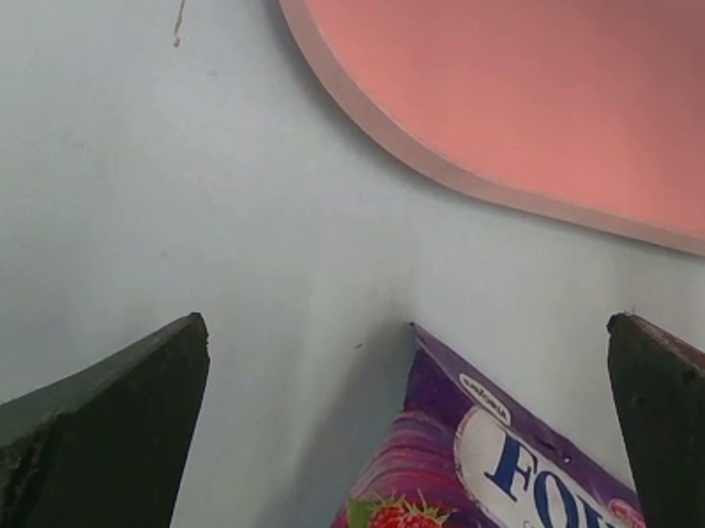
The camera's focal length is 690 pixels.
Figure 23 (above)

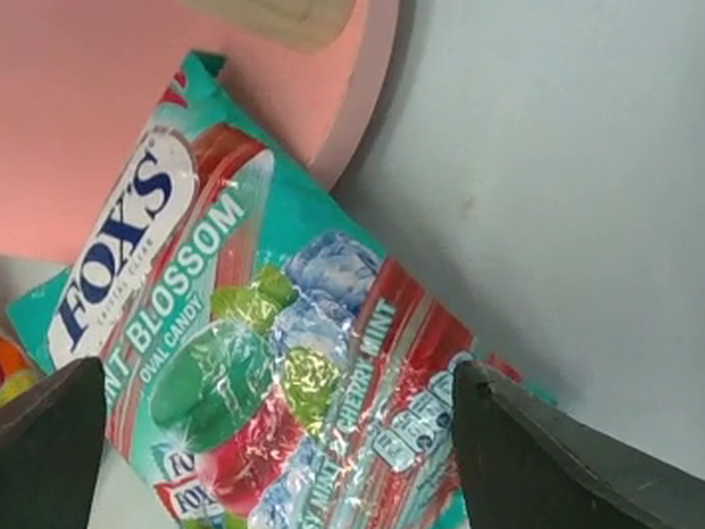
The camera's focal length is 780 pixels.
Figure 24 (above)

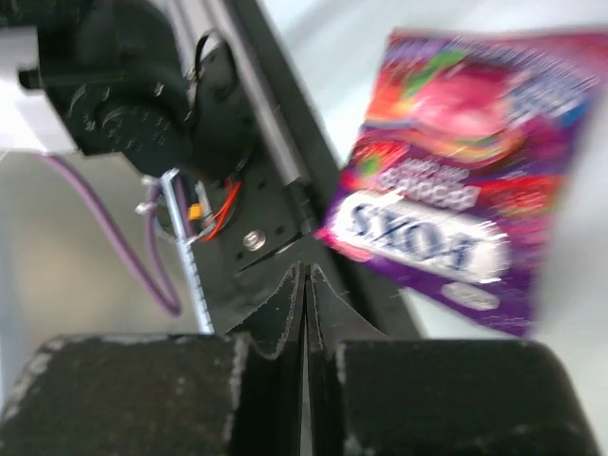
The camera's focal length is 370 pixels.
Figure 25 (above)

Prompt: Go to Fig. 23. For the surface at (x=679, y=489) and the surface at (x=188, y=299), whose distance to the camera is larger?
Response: surface at (x=188, y=299)

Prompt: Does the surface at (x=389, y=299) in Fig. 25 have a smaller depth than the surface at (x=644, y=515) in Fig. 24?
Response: no

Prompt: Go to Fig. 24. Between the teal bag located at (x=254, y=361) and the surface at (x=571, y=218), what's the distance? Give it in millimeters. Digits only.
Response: 95

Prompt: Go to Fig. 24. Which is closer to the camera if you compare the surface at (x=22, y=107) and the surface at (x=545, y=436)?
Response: surface at (x=545, y=436)

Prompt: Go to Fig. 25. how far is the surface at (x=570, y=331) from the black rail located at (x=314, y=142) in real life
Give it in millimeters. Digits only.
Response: 202

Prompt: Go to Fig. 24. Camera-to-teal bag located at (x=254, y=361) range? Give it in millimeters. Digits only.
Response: 223

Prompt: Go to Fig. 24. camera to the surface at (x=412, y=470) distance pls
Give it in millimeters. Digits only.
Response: 210

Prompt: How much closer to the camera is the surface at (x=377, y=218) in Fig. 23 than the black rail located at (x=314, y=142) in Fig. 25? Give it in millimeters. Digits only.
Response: 53

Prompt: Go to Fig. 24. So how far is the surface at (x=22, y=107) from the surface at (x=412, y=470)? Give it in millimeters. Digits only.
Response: 250

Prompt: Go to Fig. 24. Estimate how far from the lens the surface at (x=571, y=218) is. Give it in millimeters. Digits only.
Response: 209

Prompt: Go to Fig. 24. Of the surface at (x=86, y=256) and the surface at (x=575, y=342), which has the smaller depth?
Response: surface at (x=575, y=342)

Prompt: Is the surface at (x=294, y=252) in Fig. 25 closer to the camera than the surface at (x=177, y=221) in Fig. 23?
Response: no

